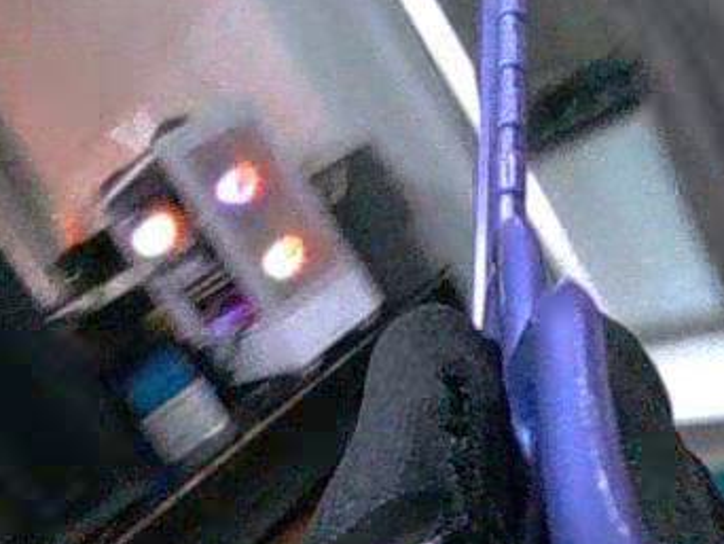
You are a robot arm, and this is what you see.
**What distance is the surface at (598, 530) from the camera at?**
6.0 cm

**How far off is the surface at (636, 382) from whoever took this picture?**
6.9 cm

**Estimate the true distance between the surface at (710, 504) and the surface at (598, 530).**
1.0 cm

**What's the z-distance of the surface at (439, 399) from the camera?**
7.4 cm

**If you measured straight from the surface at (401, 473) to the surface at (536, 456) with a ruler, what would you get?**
1.3 cm

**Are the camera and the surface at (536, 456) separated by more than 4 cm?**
yep

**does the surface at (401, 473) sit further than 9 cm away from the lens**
nope

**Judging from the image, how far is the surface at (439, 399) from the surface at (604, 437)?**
1.6 cm

